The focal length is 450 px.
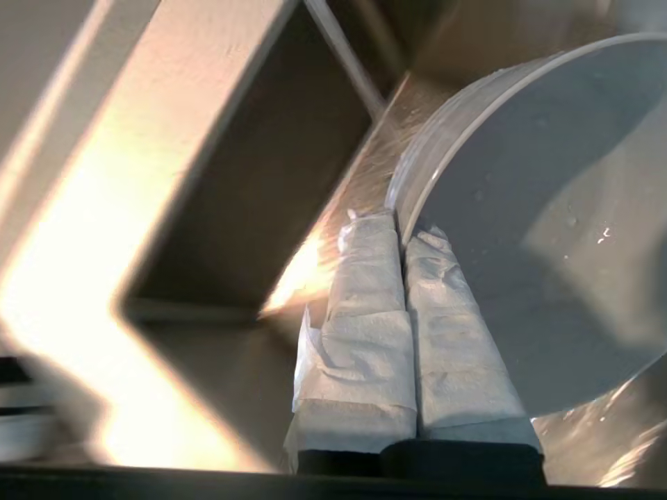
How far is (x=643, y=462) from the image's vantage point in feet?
1.329

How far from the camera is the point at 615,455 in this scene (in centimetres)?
41.4

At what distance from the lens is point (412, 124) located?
1.870ft

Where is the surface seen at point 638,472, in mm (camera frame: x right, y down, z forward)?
(289, 211, 408)

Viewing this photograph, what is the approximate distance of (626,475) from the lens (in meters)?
0.411

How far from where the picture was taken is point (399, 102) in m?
0.581

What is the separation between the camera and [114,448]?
0.380 m

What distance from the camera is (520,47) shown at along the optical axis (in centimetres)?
41.2

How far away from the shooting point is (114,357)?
1.289 ft

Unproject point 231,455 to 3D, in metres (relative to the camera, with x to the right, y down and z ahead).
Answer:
(-0.076, 0.154, 0.338)

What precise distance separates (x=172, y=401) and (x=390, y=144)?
392 millimetres

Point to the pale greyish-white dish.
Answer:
(601,208)
